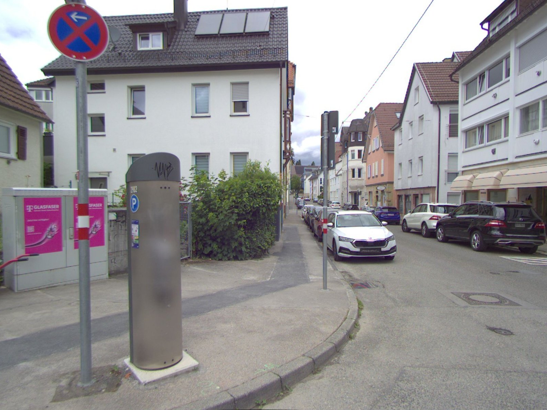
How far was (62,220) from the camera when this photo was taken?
527 cm

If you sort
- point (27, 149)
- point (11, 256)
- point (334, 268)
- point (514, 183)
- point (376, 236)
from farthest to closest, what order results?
point (514, 183) → point (27, 149) → point (376, 236) → point (334, 268) → point (11, 256)

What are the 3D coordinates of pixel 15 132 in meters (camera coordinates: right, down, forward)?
(-8.99, -2.42, 11.43)

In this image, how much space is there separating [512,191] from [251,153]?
494 inches

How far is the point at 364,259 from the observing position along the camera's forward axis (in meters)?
10.1

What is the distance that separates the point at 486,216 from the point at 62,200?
41.2 feet

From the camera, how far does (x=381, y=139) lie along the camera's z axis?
127 feet

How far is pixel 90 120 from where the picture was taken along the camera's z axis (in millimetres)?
16627

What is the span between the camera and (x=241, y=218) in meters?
9.19

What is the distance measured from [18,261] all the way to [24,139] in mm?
9356

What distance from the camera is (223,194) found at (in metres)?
8.69

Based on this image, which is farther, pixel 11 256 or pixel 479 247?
pixel 479 247

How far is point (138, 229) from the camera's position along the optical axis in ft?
9.10

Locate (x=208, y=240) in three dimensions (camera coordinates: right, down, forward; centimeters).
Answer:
(-183, 95, 933)

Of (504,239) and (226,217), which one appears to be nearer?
(226,217)

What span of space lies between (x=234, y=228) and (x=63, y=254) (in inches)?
187

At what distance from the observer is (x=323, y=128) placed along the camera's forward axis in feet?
20.8

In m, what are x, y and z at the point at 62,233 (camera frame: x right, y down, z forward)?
(-3.39, 0.44, 5.27)

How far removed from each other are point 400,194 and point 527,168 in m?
18.2

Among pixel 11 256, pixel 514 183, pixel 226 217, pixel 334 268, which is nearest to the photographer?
pixel 11 256

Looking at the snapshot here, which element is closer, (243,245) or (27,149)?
(243,245)

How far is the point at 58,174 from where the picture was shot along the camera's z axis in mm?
15525

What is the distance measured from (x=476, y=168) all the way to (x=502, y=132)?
2636mm
